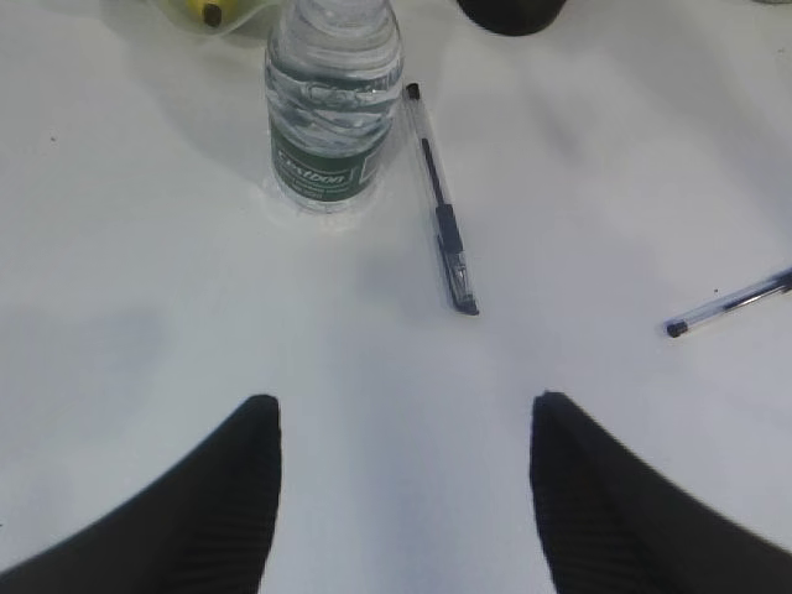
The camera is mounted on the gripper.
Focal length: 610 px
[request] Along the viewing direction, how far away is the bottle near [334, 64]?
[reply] Approx. 0.235 meters.
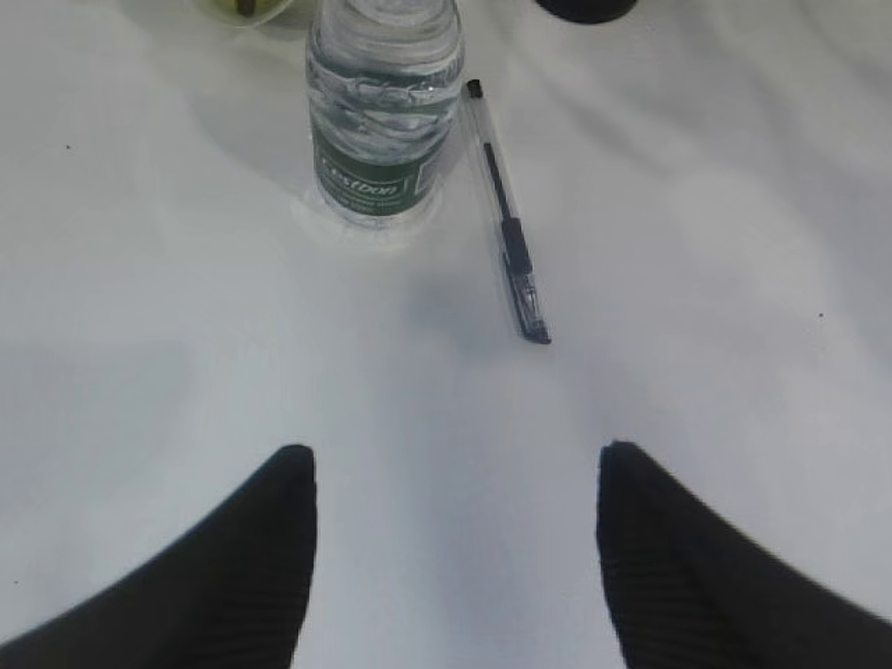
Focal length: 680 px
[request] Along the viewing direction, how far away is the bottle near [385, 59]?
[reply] Approx. 0.233 meters.
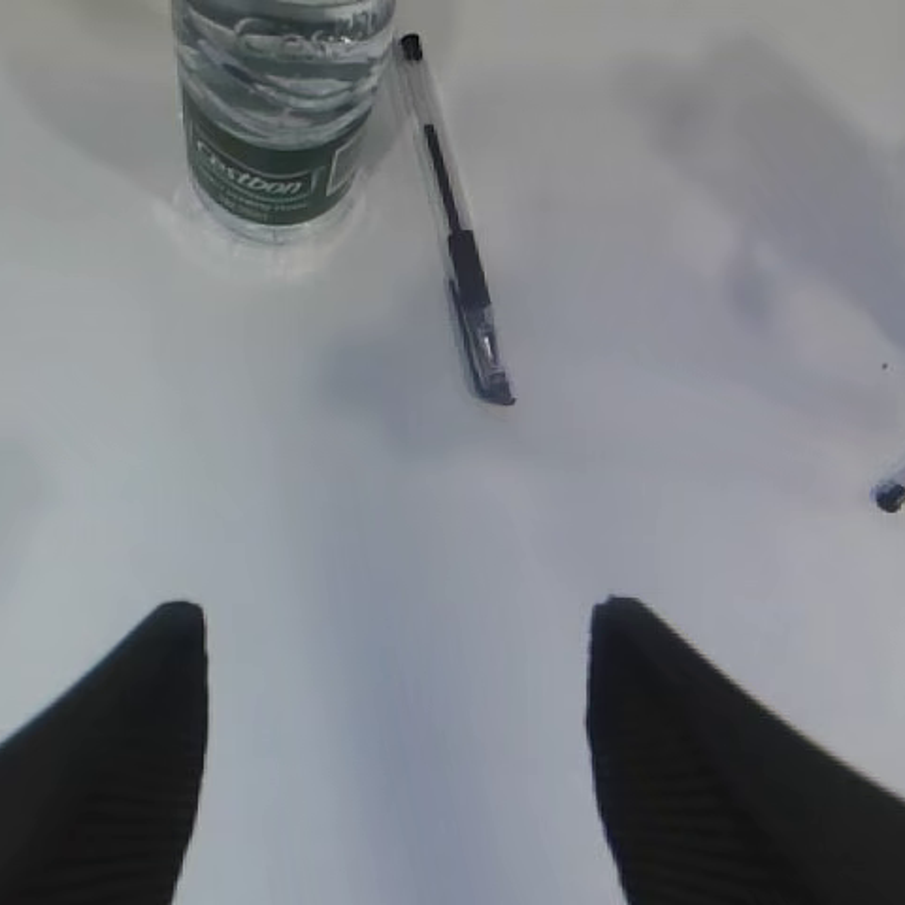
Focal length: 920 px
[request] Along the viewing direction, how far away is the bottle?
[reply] Approx. 0.241 meters.
